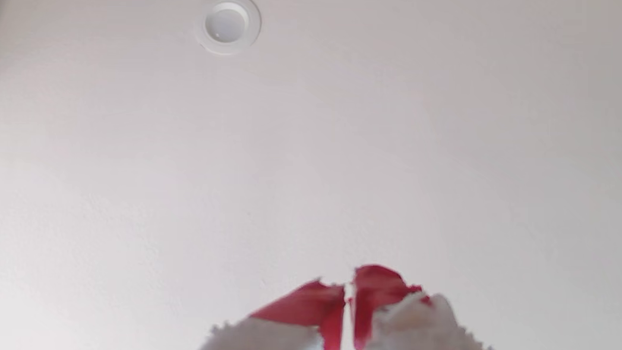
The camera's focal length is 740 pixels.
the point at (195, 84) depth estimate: 19.7 inches
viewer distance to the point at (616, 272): 19.4 inches
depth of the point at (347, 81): 19.9 inches
